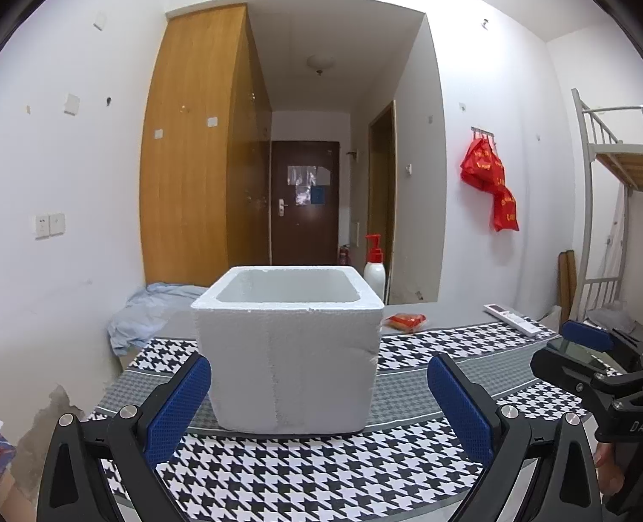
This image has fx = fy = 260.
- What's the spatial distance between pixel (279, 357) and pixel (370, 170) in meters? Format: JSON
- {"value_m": 2.92}
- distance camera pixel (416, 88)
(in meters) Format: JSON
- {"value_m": 1.58}
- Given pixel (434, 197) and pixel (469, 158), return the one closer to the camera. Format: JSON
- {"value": "pixel (469, 158)"}
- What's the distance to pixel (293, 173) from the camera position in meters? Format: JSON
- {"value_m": 3.85}
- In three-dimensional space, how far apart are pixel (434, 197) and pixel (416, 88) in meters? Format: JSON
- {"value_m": 0.91}
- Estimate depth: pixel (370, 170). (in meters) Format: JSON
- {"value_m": 2.85}
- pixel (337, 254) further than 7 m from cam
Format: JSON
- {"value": false}
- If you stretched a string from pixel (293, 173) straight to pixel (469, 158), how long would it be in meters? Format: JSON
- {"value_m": 2.95}
